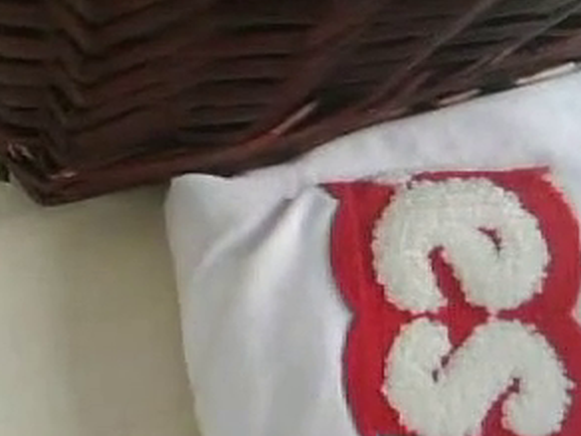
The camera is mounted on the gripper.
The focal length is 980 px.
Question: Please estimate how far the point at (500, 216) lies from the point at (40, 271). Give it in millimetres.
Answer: 134 mm

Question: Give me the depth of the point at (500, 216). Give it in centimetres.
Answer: 27.5 cm

